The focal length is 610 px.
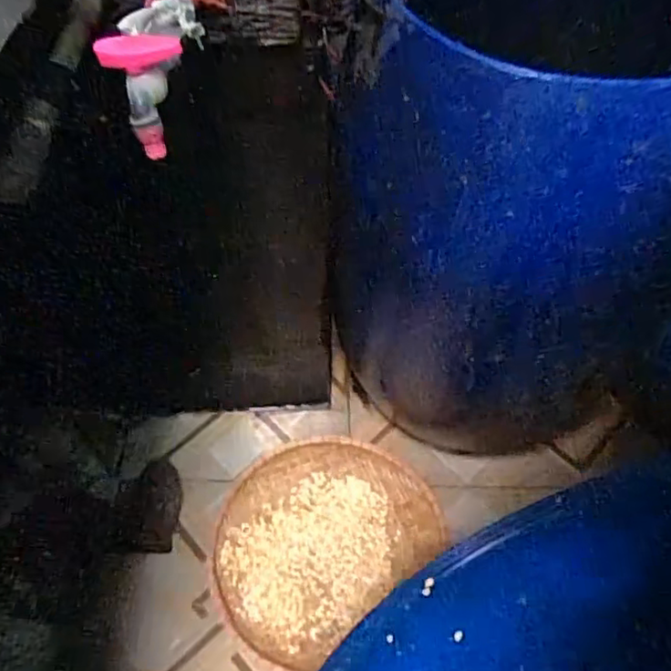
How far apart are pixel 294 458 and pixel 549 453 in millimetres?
451

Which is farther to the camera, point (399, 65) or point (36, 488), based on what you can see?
point (36, 488)

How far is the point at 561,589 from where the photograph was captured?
2.485ft

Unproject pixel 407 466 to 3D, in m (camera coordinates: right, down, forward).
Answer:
(0.120, 0.218, 1.021)

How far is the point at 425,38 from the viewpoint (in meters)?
0.513

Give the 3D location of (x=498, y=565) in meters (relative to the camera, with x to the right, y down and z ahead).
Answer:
(0.198, 0.280, 0.751)

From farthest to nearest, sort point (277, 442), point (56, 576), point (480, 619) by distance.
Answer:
point (277, 442)
point (56, 576)
point (480, 619)

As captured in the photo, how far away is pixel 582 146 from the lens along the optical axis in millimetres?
502

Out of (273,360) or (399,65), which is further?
(273,360)

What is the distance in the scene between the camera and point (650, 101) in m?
0.474

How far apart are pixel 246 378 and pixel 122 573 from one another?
37.2 cm

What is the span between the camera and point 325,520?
3.326 feet

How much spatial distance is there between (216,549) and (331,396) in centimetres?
33.3

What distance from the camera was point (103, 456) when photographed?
1059 millimetres

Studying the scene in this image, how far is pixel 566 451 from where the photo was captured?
3.562 feet

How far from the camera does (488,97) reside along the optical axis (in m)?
0.489

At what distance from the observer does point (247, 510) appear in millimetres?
1004

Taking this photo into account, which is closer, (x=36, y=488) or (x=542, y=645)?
(x=542, y=645)

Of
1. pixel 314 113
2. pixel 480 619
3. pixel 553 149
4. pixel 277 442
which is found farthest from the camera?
pixel 277 442

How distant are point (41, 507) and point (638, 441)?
39.92 inches

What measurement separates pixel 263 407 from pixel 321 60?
2.247ft

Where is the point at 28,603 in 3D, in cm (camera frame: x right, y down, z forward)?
(-46.1, 40.3, 90.9)

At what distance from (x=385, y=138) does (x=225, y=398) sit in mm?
665
